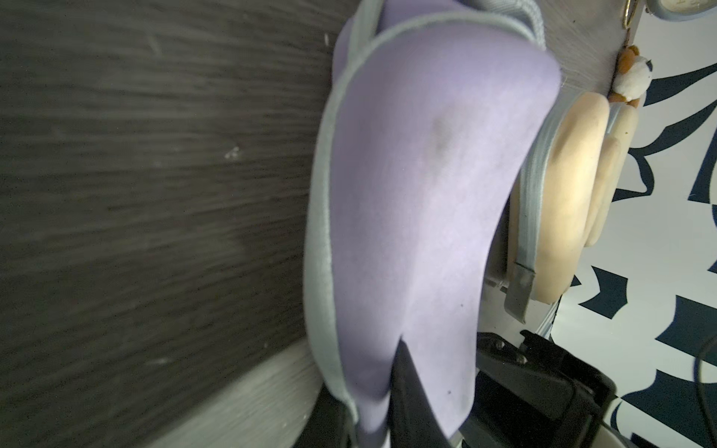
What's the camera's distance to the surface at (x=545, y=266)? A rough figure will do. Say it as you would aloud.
Eight inches.
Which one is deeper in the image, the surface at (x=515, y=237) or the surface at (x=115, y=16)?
The surface at (x=515, y=237).
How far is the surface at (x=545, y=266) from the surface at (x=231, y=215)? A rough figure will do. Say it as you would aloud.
Nine inches.
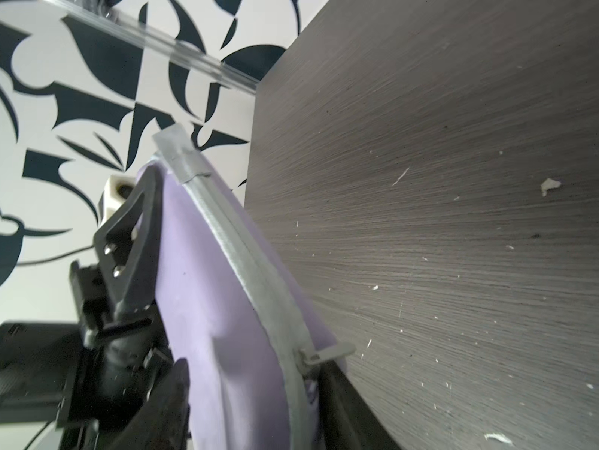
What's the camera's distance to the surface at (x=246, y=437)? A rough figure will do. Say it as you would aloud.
Three inches.
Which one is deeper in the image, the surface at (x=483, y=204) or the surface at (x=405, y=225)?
The surface at (x=405, y=225).
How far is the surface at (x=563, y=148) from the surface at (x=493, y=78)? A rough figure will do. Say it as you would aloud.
Three inches.
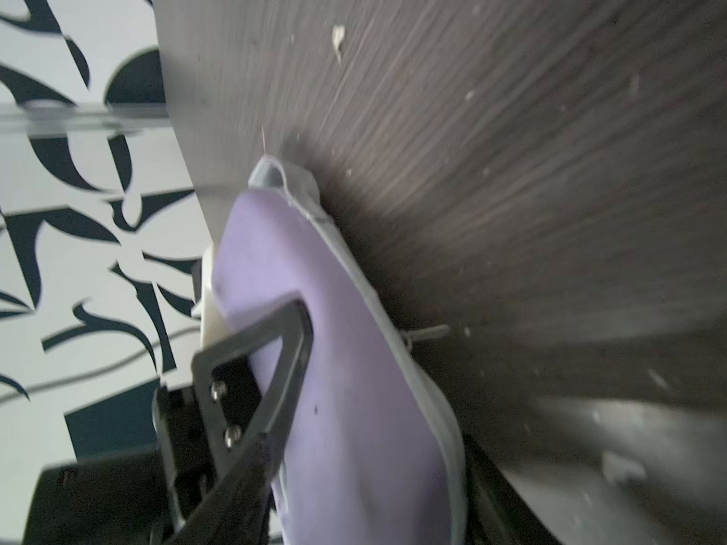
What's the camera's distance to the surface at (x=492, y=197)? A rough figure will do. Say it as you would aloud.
Three inches.
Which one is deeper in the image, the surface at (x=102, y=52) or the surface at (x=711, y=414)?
The surface at (x=102, y=52).
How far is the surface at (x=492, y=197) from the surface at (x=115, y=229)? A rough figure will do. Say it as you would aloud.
Twenty-eight inches.
